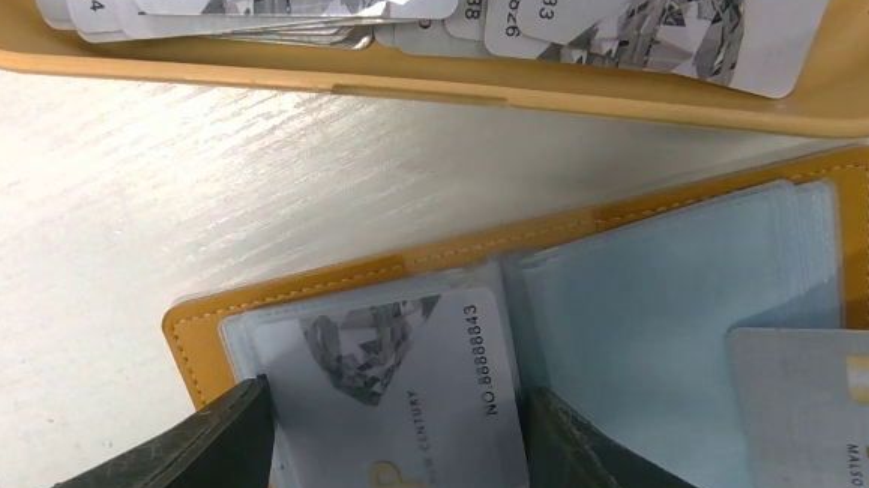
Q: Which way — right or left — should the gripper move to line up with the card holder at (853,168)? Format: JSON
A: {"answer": "right"}
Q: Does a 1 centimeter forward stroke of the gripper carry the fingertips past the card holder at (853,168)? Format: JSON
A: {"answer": false}
